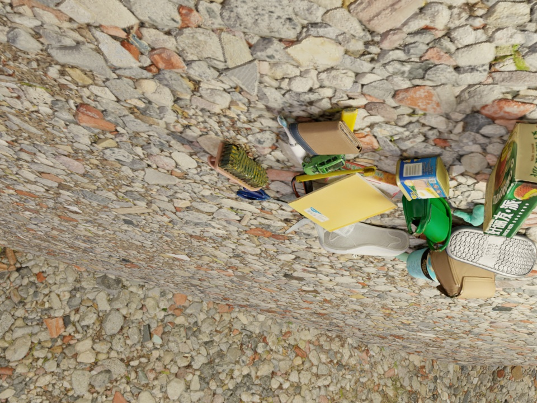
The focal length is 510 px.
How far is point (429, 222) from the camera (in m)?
1.086
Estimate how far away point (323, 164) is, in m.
1.012
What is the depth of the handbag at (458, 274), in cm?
133.0
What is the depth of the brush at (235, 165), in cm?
111.9
